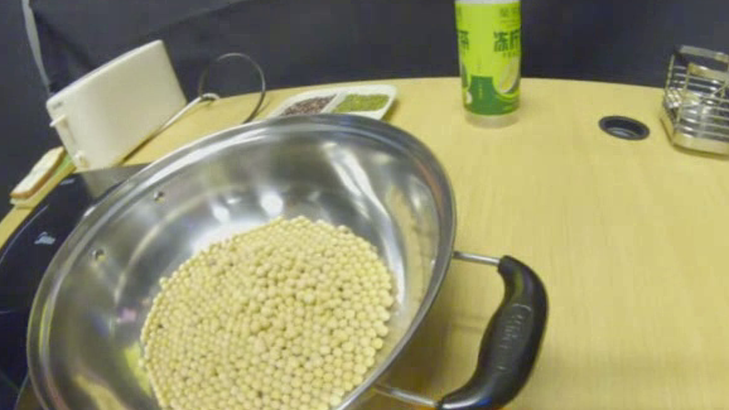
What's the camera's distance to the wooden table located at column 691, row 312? About 0.169 metres
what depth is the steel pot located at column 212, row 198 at About 0.325 metres
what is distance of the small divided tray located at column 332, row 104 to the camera About 0.506 metres
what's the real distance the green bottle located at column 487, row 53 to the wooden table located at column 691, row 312 About 0.307 metres
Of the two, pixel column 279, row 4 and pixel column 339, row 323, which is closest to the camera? Pixel column 339, row 323
